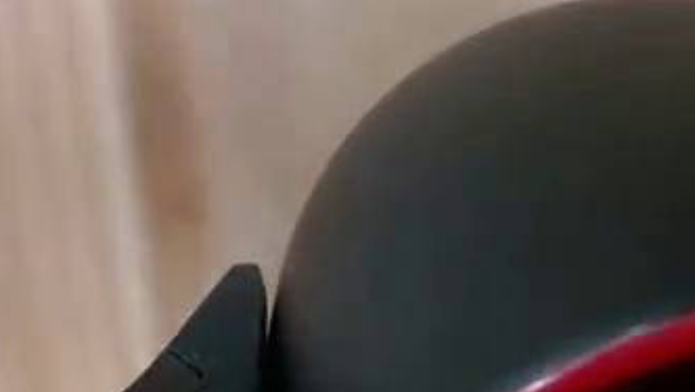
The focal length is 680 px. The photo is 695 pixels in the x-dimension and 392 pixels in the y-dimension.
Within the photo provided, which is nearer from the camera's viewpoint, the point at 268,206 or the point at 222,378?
the point at 222,378

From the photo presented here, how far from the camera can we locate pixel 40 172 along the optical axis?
0.147 m

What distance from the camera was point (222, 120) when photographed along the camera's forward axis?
5.80 inches

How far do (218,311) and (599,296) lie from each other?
46mm

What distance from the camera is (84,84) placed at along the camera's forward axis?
0.467ft

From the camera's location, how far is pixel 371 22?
5.69 inches

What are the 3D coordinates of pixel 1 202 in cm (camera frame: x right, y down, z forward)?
(-8.1, 0.2, 14.8)

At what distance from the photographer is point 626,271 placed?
6.0 centimetres

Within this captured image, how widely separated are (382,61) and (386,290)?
8.7cm

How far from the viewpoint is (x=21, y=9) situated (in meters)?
0.137

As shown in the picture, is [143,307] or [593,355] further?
[143,307]

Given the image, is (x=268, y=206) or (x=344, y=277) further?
(x=268, y=206)

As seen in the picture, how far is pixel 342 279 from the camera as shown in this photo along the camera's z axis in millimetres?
74

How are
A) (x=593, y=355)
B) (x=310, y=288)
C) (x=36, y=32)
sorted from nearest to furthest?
(x=593, y=355) → (x=310, y=288) → (x=36, y=32)

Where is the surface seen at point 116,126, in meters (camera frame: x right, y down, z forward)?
(-0.052, -0.015, 0.146)

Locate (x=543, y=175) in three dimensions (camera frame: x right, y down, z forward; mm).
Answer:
(18, -2, 69)

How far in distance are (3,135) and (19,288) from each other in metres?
0.038

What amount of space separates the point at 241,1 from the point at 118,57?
0.030 m

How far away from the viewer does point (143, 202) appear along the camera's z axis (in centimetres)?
15.1

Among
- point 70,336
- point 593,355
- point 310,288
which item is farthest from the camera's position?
point 70,336

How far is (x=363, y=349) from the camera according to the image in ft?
0.219

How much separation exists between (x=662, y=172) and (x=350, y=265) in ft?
0.099
